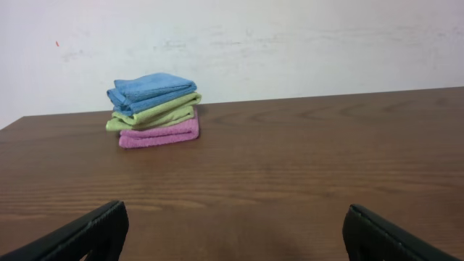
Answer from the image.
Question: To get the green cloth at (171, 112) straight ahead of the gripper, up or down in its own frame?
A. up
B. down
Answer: B.

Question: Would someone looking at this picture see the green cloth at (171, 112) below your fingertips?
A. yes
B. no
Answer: B.

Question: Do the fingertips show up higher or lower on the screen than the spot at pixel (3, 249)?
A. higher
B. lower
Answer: A.

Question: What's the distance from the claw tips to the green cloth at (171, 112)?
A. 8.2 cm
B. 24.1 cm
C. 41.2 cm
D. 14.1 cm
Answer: C.

